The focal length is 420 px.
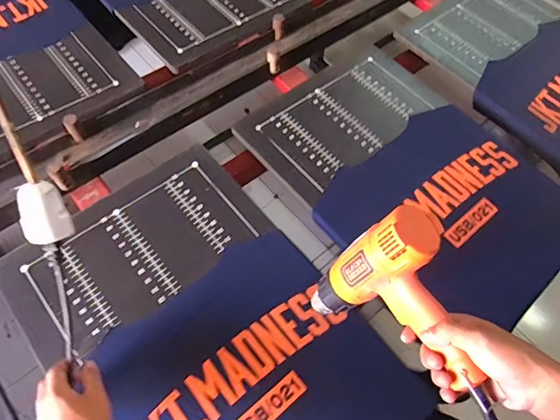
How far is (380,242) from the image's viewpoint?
438 millimetres

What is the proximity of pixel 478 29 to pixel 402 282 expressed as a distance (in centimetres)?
88.3

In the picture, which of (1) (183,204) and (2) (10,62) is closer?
(1) (183,204)

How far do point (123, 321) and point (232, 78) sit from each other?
1.822 ft

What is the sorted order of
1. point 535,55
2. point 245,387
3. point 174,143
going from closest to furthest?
point 245,387
point 174,143
point 535,55

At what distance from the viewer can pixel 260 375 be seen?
0.62 metres

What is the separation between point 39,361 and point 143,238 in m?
0.23

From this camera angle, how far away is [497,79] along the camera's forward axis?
36.34 inches

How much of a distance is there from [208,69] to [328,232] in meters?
0.46

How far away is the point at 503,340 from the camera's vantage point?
38.5cm

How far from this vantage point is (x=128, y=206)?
29.96 inches

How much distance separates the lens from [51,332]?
2.157 ft

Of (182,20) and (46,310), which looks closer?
(46,310)

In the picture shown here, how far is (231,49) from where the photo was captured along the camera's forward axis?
3.252 feet

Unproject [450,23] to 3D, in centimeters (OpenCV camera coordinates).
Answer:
(42.7, -46.6, 104.0)

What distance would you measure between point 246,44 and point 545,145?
0.71 metres

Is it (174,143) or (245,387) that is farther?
(174,143)

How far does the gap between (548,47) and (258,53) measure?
28.75 inches

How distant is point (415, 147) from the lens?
833 mm

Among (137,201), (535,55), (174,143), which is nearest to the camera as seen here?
(137,201)

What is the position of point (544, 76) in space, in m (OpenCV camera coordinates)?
(0.616, -0.311, 0.957)

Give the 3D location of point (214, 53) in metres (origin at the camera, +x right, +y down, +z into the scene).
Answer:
(-0.148, -0.359, 0.980)

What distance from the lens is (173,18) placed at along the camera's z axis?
1.04 m
